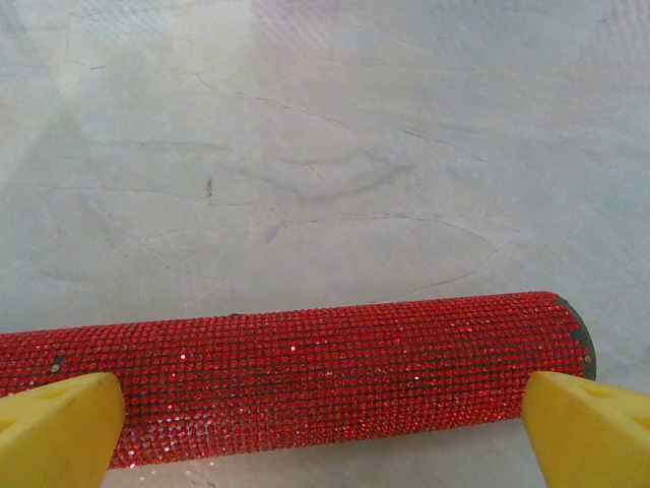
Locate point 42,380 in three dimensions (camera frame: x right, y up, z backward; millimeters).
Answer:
(-70, -34, -99)

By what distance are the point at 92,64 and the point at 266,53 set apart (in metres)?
0.114

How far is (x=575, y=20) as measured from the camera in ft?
1.057

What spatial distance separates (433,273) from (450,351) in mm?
63

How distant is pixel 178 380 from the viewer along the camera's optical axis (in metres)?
0.102

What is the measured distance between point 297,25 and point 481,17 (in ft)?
0.496

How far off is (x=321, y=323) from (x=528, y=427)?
0.189 ft

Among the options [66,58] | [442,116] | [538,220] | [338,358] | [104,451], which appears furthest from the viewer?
[66,58]

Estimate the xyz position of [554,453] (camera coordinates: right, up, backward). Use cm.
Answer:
(4.9, -4.4, -8.3)

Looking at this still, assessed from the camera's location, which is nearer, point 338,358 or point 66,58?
point 338,358

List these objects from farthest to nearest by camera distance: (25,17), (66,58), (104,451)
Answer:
(25,17) > (66,58) > (104,451)

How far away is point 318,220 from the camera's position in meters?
0.188

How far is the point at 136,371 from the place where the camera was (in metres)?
0.102

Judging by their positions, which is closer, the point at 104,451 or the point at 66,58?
the point at 104,451

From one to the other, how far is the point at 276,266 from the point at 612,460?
12.7 cm

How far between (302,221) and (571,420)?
0.132m

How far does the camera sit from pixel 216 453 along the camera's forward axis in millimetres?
108

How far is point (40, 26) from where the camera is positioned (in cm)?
28.3

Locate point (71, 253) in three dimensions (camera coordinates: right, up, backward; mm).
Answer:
(-107, -4, -171)

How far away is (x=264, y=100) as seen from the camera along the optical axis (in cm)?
24.1

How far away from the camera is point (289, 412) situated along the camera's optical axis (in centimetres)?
10.5

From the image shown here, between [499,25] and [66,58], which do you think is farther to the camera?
[499,25]

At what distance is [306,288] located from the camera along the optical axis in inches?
6.52
